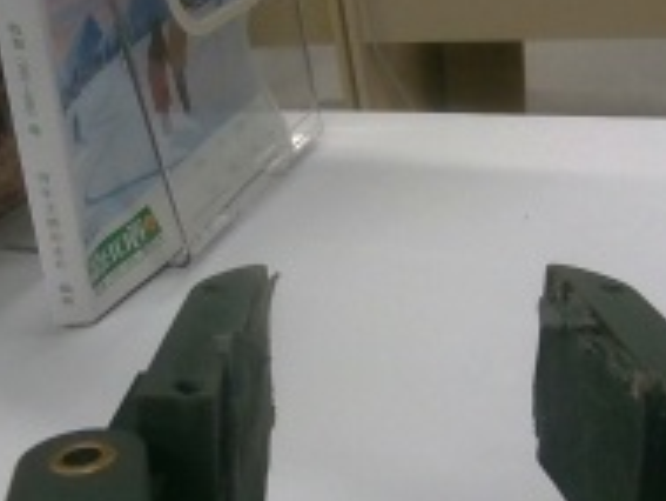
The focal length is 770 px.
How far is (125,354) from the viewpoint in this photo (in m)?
0.30

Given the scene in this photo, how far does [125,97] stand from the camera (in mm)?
303

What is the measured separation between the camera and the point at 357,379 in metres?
0.27

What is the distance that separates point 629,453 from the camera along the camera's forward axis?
0.248 ft

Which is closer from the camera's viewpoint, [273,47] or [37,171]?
[37,171]

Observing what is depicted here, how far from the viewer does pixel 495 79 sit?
204.9cm

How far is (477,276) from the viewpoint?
1.005 ft

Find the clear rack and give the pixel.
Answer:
(234, 47)

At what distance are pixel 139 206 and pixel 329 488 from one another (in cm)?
16.1

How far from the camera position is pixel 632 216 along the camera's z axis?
325mm

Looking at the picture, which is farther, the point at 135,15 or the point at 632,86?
the point at 632,86

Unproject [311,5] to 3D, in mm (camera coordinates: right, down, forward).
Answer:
(-47, -553, 1752)

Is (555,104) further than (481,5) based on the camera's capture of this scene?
Yes

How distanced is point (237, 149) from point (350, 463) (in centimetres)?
19.7

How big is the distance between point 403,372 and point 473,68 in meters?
1.90

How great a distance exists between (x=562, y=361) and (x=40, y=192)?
0.24 metres

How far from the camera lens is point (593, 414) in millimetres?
84

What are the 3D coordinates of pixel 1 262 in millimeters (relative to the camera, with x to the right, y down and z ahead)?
(-165, 6, 382)

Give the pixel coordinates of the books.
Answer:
(103, 65)
